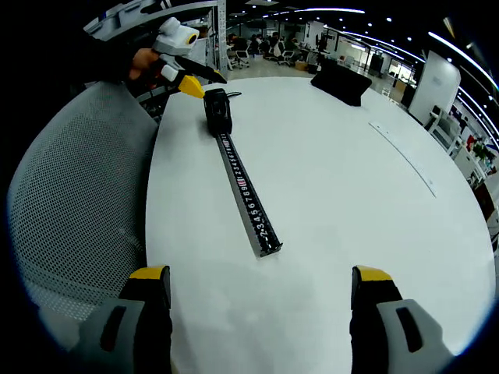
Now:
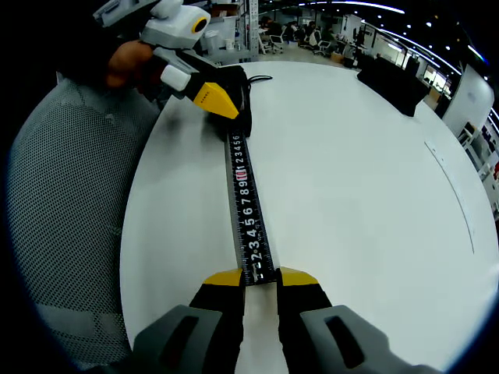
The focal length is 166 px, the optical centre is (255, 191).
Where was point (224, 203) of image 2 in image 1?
[222, 169]
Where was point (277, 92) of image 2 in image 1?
[247, 103]
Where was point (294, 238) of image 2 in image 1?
[267, 181]
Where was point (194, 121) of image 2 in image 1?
[190, 128]
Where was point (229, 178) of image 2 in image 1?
[223, 155]
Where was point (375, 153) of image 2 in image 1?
[320, 133]
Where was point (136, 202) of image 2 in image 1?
[158, 179]
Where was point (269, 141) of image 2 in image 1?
[245, 134]
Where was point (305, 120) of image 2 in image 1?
[267, 120]
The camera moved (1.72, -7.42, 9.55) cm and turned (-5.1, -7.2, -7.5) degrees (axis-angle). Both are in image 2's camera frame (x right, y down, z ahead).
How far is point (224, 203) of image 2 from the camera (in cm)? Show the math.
In image 1: (222, 169)
Lens distortion: small
Without the rotation = (222, 169) rotated by (5.1, 7.2, 7.5) degrees = (247, 151)
Disparity in y = 151 - 203 = -52 px
Pixels from centre = 151 - 191 = -40 px
Depth = (focal length * move down - pixels from centre * move ahead) / disparity = (166 * (-7.42) - (-40) * 9.55) / (-52) = (-1231.72 - (-382)) / (-52) = -849.72 / (-52) = 16.3 cm
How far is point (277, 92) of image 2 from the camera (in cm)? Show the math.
In image 1: (247, 103)
Lens distortion: too large to triangulate
Depth ≈ 28.6 cm
